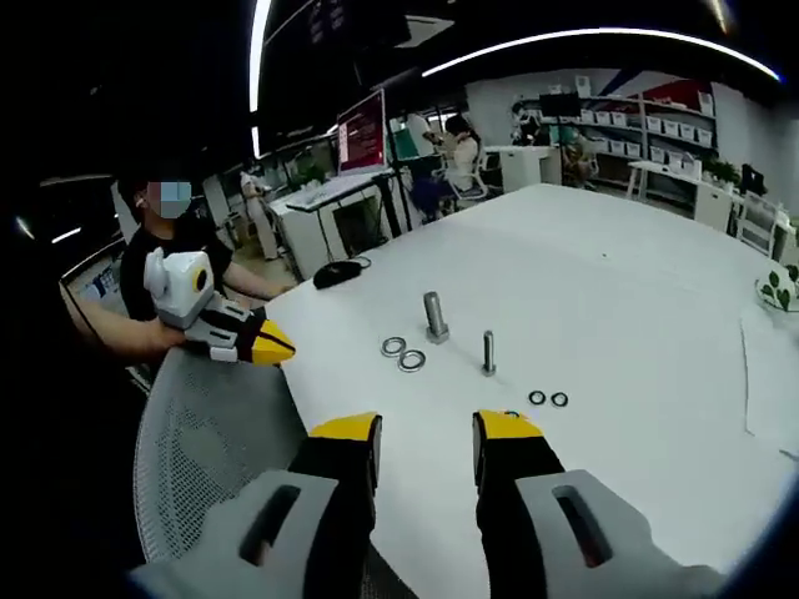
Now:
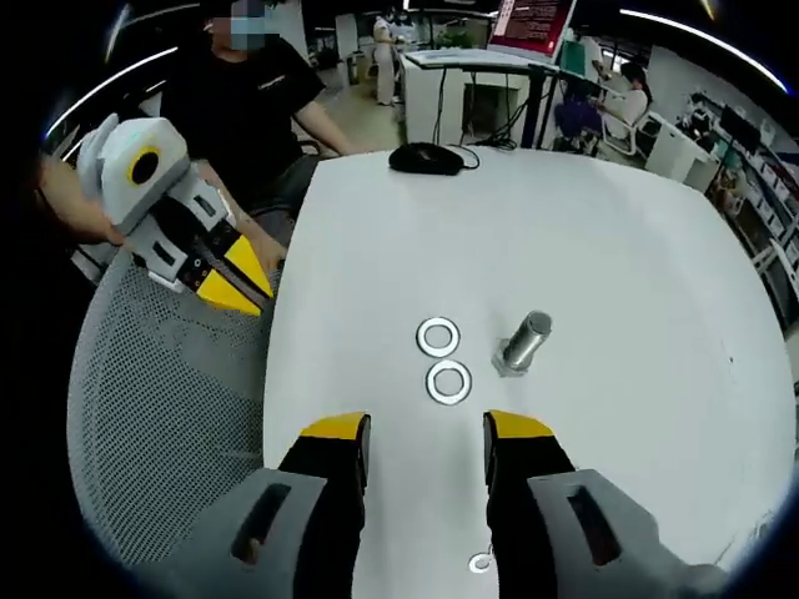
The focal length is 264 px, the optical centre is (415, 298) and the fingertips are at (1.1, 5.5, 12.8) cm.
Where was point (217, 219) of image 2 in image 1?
[246, 315]
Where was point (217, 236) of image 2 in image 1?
[251, 323]
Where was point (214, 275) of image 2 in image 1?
[259, 338]
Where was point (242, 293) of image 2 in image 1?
[281, 347]
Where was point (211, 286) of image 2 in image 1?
[261, 344]
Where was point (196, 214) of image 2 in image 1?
[231, 315]
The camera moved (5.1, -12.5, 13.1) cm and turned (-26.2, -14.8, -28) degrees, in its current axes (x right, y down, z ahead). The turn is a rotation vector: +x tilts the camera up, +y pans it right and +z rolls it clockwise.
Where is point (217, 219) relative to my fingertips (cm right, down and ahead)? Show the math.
Match in image 1: (246, 315)
Lens distortion: too large to triangulate
Depth by eye ≈ 14.4 cm
Right of the camera ≈ -14.2 cm
Down from the camera ≈ -5.7 cm
From the fingertips = (right, down, depth) − fingertips = (-14.2, -5.7, 14.4) − (1.1, 5.5, 12.8) = (-15.3, -11.2, 1.6) cm
Would the fingertips close on that exact spot? no
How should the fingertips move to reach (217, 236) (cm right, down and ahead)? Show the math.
Match in image 1: (251, 323)
Lens distortion: too large to triangulate
Depth by eye ≈ 14.2 cm
Right of the camera ≈ -13.7 cm
Down from the camera ≈ -4.3 cm
From the fingertips = (right, down, depth) − fingertips = (-13.7, -4.3, 14.2) − (1.1, 5.5, 12.8) = (-14.8, -9.8, 1.4) cm
Would the fingertips close on that exact spot? no
